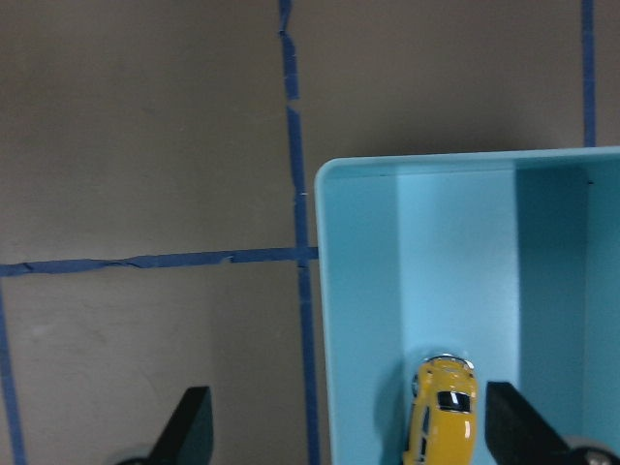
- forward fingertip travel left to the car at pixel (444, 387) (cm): 17.7
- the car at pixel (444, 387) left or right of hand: right
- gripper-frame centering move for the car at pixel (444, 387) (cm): right by 8.8 and down by 7.7
